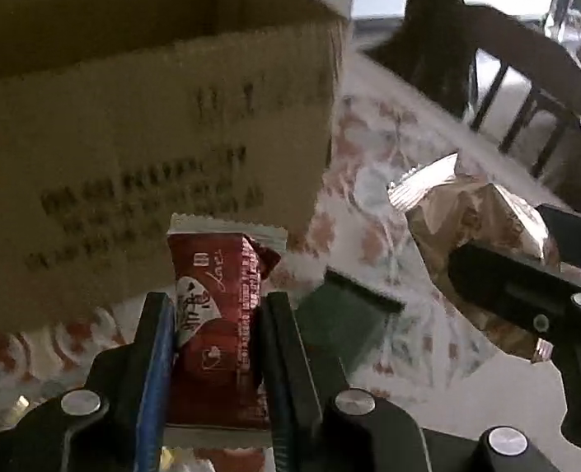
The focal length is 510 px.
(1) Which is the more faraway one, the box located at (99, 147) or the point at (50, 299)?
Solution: The point at (50, 299).
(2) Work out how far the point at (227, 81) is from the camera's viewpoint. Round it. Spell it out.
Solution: Twenty-one centimetres.
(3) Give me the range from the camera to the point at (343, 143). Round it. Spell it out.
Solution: Forty-three centimetres.
